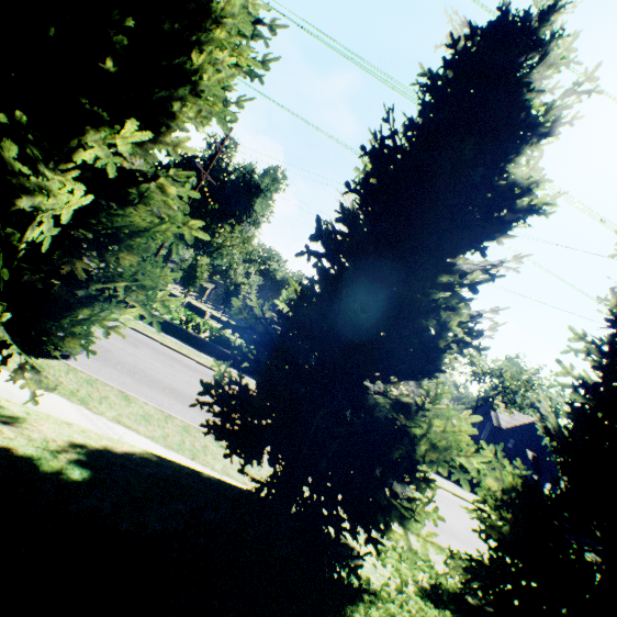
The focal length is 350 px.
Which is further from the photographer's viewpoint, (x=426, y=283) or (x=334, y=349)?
(x=334, y=349)

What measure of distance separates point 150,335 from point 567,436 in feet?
57.6

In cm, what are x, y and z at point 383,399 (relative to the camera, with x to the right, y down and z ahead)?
(115, 139, 535)

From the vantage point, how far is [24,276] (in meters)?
4.48

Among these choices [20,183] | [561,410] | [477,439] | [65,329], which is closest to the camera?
[20,183]

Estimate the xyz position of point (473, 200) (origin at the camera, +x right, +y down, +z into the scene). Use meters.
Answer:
(2.13, -1.39, 4.51)

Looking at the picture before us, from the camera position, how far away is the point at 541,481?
49576 mm

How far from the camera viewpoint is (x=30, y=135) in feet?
11.3

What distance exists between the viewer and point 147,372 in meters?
12.4

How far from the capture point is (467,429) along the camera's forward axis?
3.70 metres

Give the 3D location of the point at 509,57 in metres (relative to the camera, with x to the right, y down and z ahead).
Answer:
(3.04, -3.78, 5.31)

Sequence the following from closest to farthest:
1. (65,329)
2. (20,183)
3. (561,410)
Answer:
1. (20,183)
2. (65,329)
3. (561,410)

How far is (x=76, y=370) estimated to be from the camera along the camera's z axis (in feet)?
30.0

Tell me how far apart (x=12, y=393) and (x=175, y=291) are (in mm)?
74735

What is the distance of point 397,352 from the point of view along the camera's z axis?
4.91 meters

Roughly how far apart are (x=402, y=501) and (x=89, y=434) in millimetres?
4357

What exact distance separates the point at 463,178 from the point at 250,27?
12.4 feet

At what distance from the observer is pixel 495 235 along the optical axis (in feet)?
16.7

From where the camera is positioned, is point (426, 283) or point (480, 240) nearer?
point (426, 283)

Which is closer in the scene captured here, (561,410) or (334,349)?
(334,349)

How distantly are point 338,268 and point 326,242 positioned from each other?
43 cm

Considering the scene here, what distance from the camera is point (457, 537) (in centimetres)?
1250

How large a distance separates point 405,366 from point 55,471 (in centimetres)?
442
